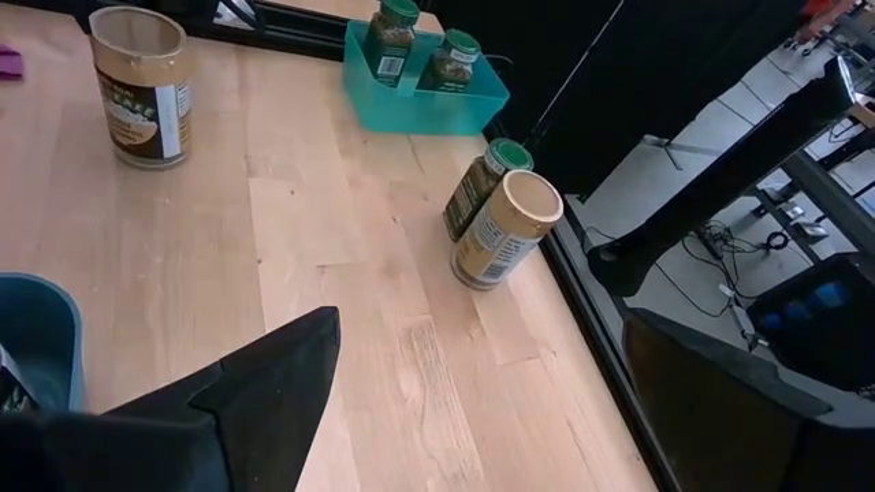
How broad is the green jar @ 447,74? (in cm)
5.0 centimeters
camera to the green lid @ 460,40 distance pls
(in cm)
49.3 centimeters
quick check: the green-lidded jar @ 506,156 or the green jar @ 447,74 closer to cam?
The green-lidded jar
